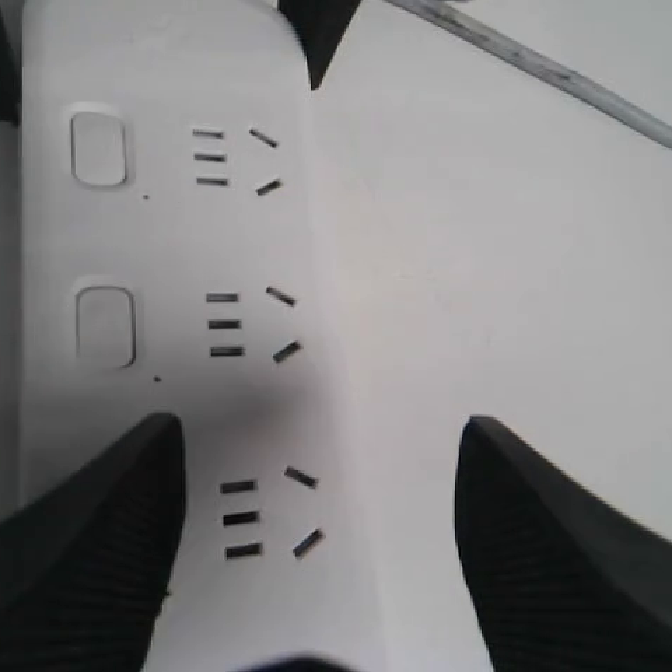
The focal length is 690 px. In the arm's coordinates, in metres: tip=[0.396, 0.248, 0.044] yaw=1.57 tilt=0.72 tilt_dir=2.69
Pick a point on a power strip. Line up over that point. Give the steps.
Power strip: pixel (172, 293)
Where the gripper would land: (266, 502)
Error right in the picture ≈ -0.023 m
Error up in the picture ≈ 0.045 m
Picture right, in the arm's axes = (cos(yaw), sin(yaw)) = (cos(1.57), sin(1.57)) = (0.001, 1.000)
Picture up, in the arm's axes = (-sin(yaw), cos(yaw)) = (-1.000, 0.001)
Move = error right × picture right + error up × picture up = -0.023 × (0.001, 1.000) + 0.045 × (-1.000, 0.001) = (-0.045, -0.023) m
New position = tip + move = (0.396, 0.248) + (-0.045, -0.023) = (0.351, 0.225) m
Distance to move = √((-0.045)² + (-0.023)²) = 0.051 m
Lined up before the move (within 0.02 m)? 0.051 ≥ 0.02, so no
